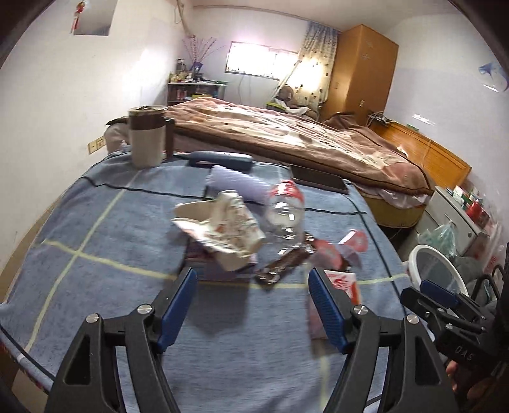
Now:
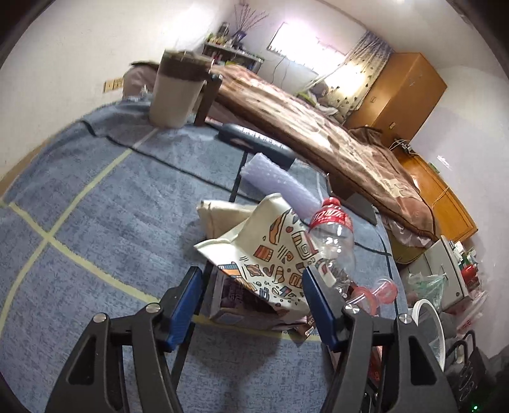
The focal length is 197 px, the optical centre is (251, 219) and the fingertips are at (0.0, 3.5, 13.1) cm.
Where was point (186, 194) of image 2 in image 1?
[169, 207]
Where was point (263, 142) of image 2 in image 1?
[223, 156]
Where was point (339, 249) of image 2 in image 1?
[292, 215]
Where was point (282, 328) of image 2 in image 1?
[245, 276]
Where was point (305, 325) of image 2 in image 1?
[269, 274]
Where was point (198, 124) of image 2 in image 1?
[170, 158]
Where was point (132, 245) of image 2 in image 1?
[135, 244]
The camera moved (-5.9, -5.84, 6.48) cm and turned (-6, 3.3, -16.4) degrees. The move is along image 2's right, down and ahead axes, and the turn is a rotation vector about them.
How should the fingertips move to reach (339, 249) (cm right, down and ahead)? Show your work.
In image 1: (292, 215)
Lens distortion: too large to triangulate
Estimated depth ≈ 18.4 cm
Right of the camera ≈ 9.0 cm
Down from the camera ≈ 3.1 cm
From the fingertips = (right, down, depth) − fingertips = (9.0, 3.1, 18.4) − (0.0, 3.5, 13.1) = (9.0, -0.4, 5.3) cm
If I closed now, would that point be between the fingertips? no
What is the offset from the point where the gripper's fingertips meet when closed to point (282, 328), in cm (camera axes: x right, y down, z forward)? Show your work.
In image 1: (245, 276)
Lens distortion: too large to triangulate
Estimated depth ≈ 14.9 cm
Right of the camera ≈ 2.6 cm
Down from the camera ≈ 9.4 cm
From the fingertips = (right, down, depth) − fingertips = (2.6, 9.4, 14.9) − (0.0, 3.5, 13.1) = (2.6, 5.9, 1.8) cm
If I closed now, would that point be between the fingertips? no
